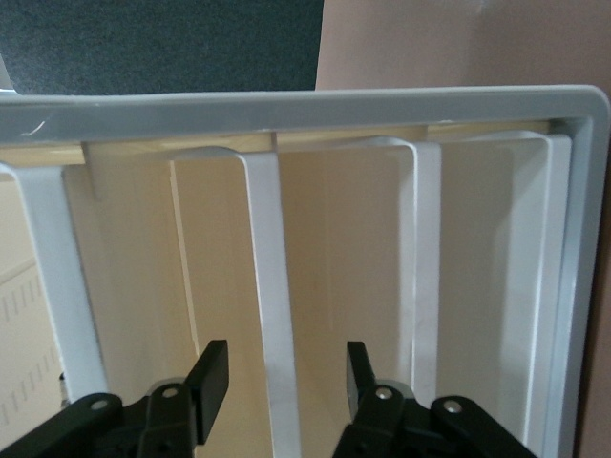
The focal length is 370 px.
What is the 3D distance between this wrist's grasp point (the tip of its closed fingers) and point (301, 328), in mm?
80

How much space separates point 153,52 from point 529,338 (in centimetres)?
271.0

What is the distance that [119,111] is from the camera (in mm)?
109

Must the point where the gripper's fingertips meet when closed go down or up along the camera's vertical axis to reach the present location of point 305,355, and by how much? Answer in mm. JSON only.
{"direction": "down", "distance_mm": 21}

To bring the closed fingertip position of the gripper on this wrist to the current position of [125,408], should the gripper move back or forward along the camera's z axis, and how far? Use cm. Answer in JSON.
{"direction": "back", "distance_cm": 5.2}

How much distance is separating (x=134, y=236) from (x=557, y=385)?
0.22 m

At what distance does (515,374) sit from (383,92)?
16.8cm

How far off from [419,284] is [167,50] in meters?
2.69

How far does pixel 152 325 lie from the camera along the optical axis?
17.3 cm

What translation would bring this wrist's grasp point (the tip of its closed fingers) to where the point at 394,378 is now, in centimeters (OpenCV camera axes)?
(5.2, 0.8, 1.3)

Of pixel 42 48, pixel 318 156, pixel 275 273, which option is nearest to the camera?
pixel 275 273

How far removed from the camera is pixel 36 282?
0.749ft

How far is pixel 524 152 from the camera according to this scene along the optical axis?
172 mm

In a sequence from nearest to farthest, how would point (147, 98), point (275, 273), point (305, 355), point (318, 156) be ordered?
1. point (147, 98)
2. point (275, 273)
3. point (318, 156)
4. point (305, 355)

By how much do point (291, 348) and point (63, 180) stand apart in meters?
0.10

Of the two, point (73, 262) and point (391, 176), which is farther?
point (391, 176)

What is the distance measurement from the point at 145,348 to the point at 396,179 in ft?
0.43

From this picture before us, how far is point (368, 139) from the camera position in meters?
0.14

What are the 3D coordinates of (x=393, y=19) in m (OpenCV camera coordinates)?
(0.079, -0.198, 0.340)

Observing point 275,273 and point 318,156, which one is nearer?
point 275,273

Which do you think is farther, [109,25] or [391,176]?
[109,25]

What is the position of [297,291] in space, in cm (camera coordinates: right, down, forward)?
(-0.7, 3.7, 23.4)

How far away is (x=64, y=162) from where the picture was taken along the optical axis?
0.374 feet

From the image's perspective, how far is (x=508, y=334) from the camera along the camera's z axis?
20.0 centimetres

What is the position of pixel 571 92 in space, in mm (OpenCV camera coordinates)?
(109, -58, 152)

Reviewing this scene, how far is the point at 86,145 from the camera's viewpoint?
116mm

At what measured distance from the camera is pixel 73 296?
0.377 feet
